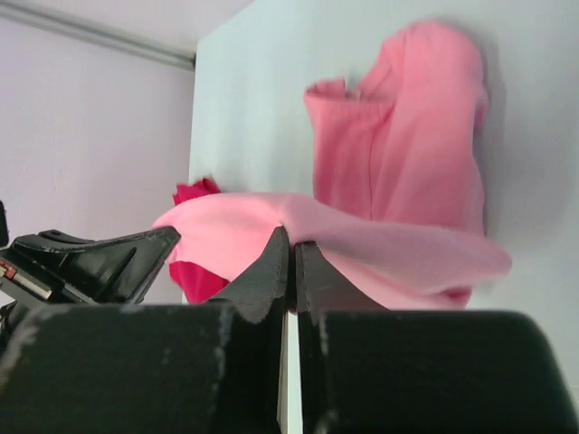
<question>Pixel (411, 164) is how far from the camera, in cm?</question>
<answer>Looks like 28.9 cm.</answer>
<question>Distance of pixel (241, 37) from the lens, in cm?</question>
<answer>Approximately 63.1 cm.</answer>
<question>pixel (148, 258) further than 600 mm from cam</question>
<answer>no</answer>
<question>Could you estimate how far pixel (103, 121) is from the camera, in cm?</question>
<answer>Somewhere near 70.9 cm.</answer>
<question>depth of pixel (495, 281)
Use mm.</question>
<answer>Close to 274 mm.</answer>
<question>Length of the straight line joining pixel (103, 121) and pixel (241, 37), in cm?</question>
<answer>32.6 cm</answer>
